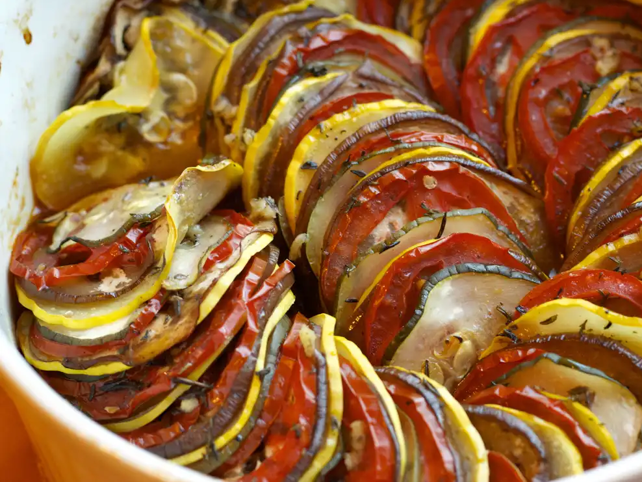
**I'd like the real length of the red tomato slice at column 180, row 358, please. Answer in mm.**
It comes to about 53 mm.

